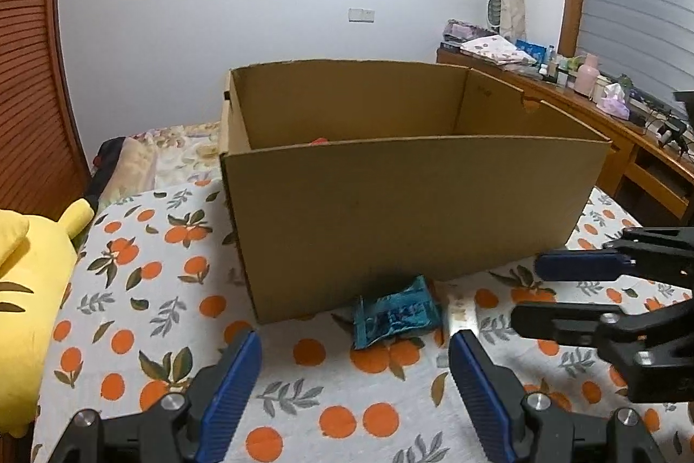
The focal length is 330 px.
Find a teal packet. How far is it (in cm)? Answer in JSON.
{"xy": [396, 313], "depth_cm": 20.5}
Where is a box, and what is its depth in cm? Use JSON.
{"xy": [414, 213], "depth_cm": 18.8}
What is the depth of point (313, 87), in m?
0.336
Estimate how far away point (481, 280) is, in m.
0.255
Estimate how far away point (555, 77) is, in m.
1.436
